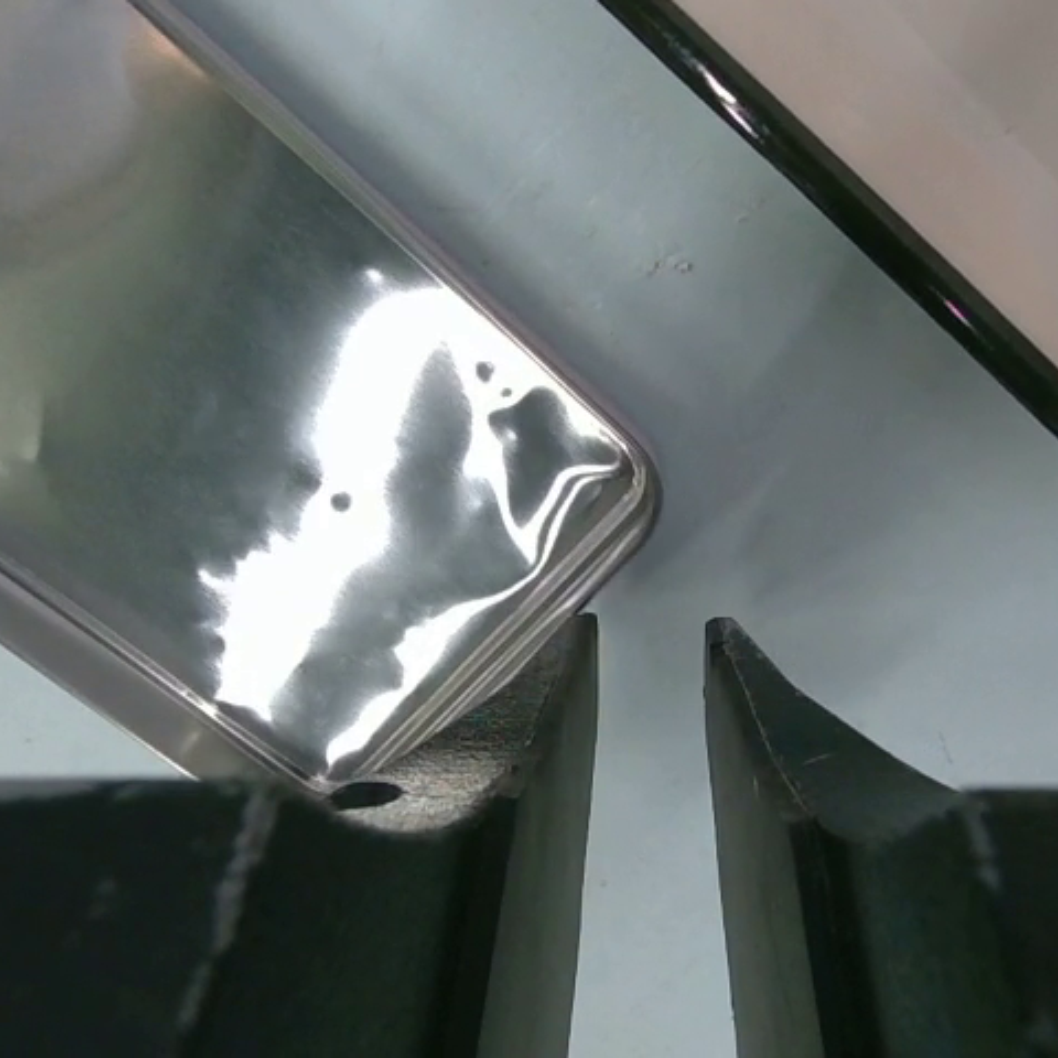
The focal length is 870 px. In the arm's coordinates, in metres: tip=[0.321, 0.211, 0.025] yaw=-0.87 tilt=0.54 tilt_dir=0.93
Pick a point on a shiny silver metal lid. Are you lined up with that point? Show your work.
Shiny silver metal lid: at (272, 494)
Going straight down, the gripper lands at: (656, 607)
Error right in the picture ≈ -0.071 m
Error up in the picture ≈ 0.020 m
Picture right, in the arm's axes = (cos(yaw), sin(yaw)) = (cos(-0.87), sin(-0.87)) = (0.645, -0.764)
Picture up, in the arm's axes = (-sin(yaw), cos(yaw)) = (0.764, 0.645)
Move = error right · picture right + error up · picture up = -0.071 · (0.645, -0.764) + 0.020 · (0.764, 0.645) = (-0.031, 0.067) m
Target = tip + move = (0.321, 0.211) + (-0.031, 0.067) = (0.290, 0.278) m
Length of the move = √((-0.031)² + 0.067²) = 0.074 m
Lined up (within 0.02 m)? 0.074 ≥ 0.02, so no
